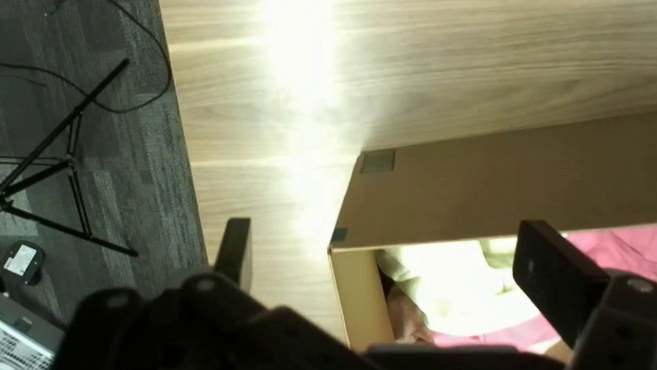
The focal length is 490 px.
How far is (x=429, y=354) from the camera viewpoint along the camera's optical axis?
98 millimetres

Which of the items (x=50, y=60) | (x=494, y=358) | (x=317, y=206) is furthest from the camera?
(x=50, y=60)

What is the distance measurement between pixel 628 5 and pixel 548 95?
0.387ft

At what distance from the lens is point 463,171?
48.0 cm

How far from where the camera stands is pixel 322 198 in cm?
68.5

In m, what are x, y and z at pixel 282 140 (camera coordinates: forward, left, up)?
(0.662, 0.063, 0.061)

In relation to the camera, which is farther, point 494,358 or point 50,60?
point 50,60

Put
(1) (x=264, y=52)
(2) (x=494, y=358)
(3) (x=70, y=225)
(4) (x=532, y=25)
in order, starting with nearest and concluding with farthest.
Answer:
1. (2) (x=494, y=358)
2. (4) (x=532, y=25)
3. (1) (x=264, y=52)
4. (3) (x=70, y=225)

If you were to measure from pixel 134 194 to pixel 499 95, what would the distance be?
1334mm

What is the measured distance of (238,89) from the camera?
646 mm

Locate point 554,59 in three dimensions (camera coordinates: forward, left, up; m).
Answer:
(0.577, -0.256, 0.143)

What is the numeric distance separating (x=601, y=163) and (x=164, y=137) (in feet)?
4.388

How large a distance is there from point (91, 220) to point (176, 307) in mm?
1753

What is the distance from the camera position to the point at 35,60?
1489 mm

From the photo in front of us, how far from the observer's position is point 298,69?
0.624 meters

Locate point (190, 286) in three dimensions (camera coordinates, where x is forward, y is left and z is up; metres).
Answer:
(0.112, 0.032, -0.023)

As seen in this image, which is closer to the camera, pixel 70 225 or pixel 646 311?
pixel 646 311

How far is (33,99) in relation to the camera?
1.537 metres

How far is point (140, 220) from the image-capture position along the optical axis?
1642 mm

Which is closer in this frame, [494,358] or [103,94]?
[494,358]

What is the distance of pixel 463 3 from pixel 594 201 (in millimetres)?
293

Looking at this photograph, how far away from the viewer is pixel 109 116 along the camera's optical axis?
5.022ft

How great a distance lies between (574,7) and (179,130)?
1221 mm
